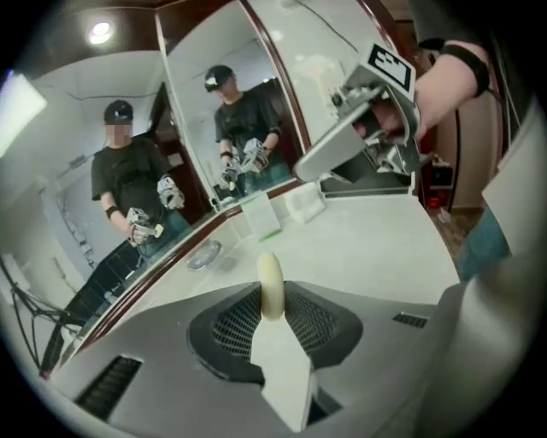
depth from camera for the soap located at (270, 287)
10.5 cm.

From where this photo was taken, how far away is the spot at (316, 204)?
45.3 cm.

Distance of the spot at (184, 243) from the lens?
31.1 cm.

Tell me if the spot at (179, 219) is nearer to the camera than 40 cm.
No.

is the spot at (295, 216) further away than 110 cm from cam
No.

